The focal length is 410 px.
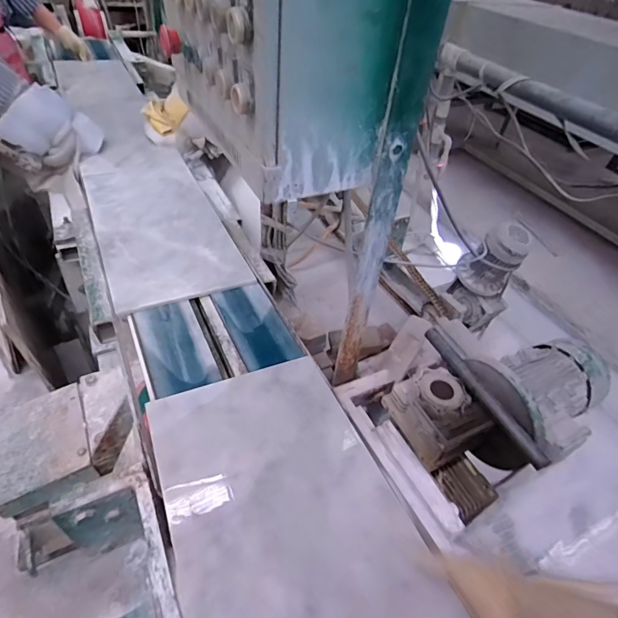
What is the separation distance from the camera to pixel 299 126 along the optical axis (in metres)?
0.440

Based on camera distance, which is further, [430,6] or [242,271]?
[242,271]

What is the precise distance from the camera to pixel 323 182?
1.656 feet

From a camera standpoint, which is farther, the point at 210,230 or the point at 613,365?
the point at 613,365

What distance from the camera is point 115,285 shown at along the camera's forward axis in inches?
34.67

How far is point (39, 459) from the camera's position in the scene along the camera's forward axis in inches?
38.64

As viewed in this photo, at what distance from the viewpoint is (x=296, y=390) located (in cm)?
71.7

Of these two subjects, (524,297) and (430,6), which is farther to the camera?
(524,297)

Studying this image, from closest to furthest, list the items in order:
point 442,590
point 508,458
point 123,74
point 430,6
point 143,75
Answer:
point 430,6
point 442,590
point 508,458
point 123,74
point 143,75

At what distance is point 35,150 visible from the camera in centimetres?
120.0

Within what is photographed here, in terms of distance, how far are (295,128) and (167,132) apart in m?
1.094

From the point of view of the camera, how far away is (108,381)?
110.9 cm

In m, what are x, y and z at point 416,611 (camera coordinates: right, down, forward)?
(0.127, 0.358, 0.479)

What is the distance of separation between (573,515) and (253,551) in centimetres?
157.9

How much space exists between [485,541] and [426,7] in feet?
4.792

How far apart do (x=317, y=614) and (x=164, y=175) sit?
46.85 inches

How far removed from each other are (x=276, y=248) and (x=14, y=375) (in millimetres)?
1246

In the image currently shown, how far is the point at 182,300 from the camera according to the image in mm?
884

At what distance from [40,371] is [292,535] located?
37.49 inches

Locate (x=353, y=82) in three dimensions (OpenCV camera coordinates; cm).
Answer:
(4.7, -24.2, 43.4)

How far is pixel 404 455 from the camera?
0.696 m

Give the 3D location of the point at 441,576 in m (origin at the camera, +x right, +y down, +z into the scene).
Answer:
(0.166, 0.333, 0.504)

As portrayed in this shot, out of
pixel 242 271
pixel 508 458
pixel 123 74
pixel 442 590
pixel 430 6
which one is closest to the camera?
pixel 430 6
